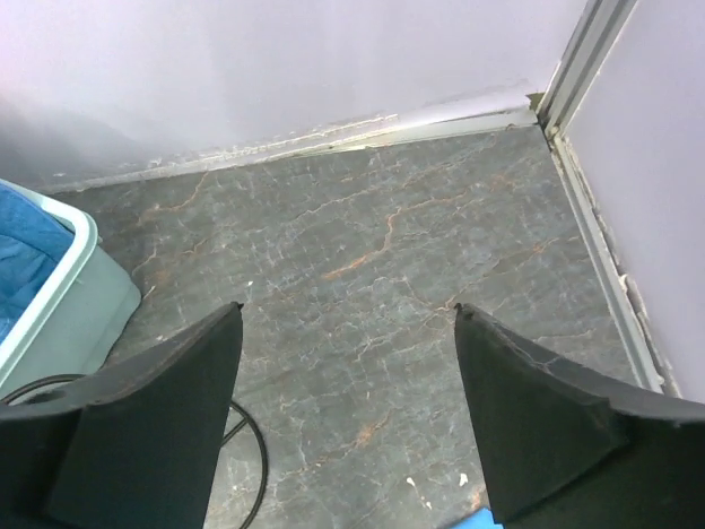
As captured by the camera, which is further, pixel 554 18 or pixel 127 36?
pixel 554 18

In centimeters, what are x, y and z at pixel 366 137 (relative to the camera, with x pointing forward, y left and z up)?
(56.0, -1.8, 16.1)

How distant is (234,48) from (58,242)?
24.7cm

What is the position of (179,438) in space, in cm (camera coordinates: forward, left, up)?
(9.5, 3.8, -3.8)

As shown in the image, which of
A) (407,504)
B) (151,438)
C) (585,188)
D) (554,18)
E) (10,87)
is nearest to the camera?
(151,438)

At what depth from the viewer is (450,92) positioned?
0.537 m

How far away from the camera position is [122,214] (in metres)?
0.534

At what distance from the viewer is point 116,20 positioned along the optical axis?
38.2 cm

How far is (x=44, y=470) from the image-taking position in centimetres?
5.5

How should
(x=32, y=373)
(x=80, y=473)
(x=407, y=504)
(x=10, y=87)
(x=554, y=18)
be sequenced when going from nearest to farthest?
(x=80, y=473)
(x=32, y=373)
(x=407, y=504)
(x=10, y=87)
(x=554, y=18)

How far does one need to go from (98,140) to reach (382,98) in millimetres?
330

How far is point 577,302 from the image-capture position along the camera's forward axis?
45.7cm

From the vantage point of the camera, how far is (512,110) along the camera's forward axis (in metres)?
0.577

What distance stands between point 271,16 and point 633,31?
0.352 metres

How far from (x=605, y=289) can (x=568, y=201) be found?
109mm

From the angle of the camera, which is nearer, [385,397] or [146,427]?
[146,427]

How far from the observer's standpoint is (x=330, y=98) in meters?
0.508

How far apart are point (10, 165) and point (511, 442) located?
2.025 ft

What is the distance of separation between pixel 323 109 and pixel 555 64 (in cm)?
28.3

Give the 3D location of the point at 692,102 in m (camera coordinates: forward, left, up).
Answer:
(0.374, -0.290, 0.138)

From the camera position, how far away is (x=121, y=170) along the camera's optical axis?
21.40 inches

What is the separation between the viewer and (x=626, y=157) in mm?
469
